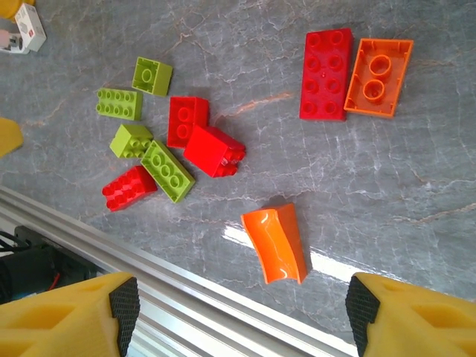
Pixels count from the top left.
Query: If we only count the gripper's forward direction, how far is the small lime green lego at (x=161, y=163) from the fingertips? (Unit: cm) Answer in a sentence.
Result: Projected onto the approach axis, the distance from the fingertips to the small lime green lego at (x=161, y=163) comes to 20.9 cm.
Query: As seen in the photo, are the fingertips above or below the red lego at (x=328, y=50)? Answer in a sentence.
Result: In the photo, the fingertips are below the red lego at (x=328, y=50).
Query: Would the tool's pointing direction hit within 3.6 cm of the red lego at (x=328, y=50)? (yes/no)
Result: no
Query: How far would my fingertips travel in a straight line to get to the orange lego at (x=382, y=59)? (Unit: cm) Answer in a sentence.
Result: The distance from the fingertips to the orange lego at (x=382, y=59) is 17.5 cm.
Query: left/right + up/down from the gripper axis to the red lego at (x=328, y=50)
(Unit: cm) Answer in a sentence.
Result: It's 6.2 cm right and 6.3 cm up in the gripper's frame.
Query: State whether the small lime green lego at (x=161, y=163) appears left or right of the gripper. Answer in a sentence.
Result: With the gripper as reference, the small lime green lego at (x=161, y=163) sits to the left.
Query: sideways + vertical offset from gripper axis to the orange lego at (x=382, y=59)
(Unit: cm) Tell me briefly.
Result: Go 9.3 cm right and 5.8 cm up.
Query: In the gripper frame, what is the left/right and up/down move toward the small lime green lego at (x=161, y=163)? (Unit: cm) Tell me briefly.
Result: It's 8.4 cm left and 4.9 cm down.
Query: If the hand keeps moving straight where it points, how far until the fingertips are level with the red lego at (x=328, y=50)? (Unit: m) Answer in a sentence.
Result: Along the tool axis, the red lego at (x=328, y=50) sits beyond the tool tip by 0.158 m.
